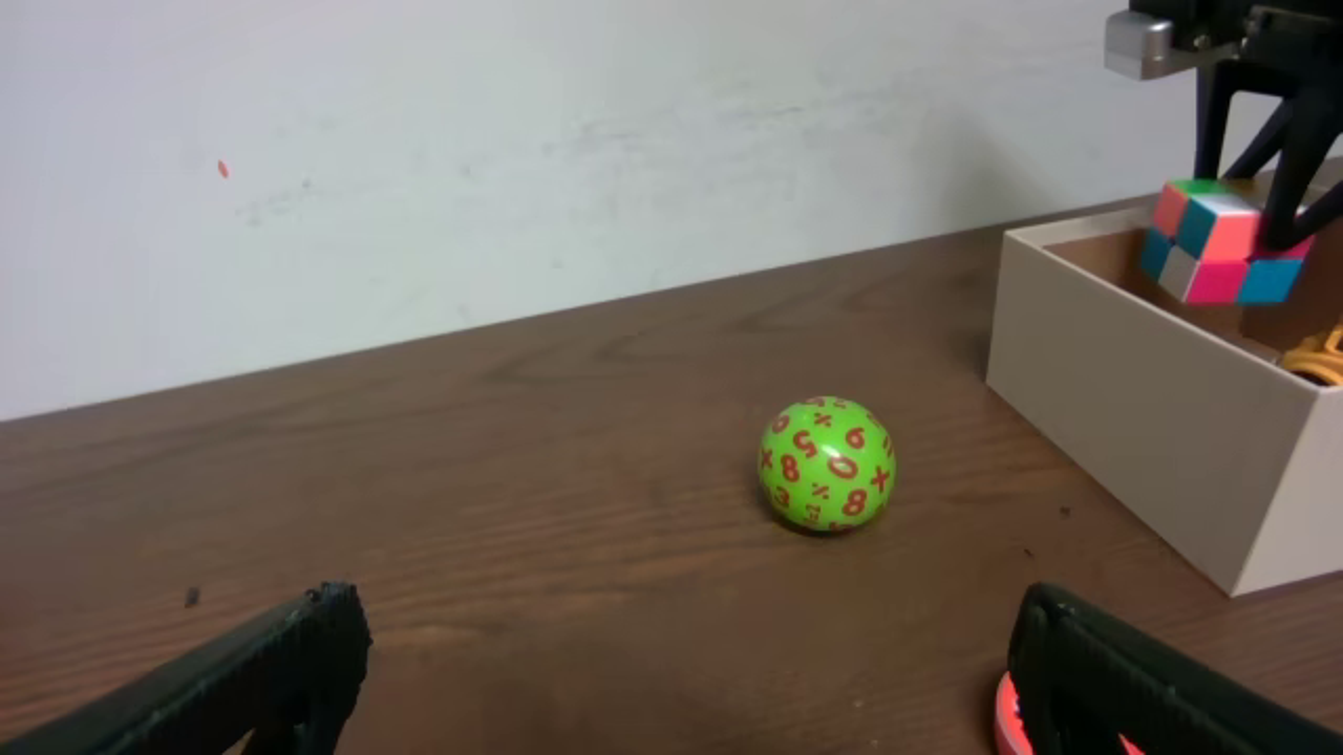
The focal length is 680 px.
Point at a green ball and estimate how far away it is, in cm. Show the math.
Location: (827, 462)
Edge pixels: (758, 464), (894, 464)
Size in pixels = 894 - 758 = 136 px
True size ≈ 6.3 cm
Depth = focal length * true size / size in pixels = 680 * 6.3 / 136 = 31.5 cm
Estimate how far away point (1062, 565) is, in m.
0.307
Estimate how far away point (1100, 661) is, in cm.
7.4
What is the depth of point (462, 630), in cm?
31.8
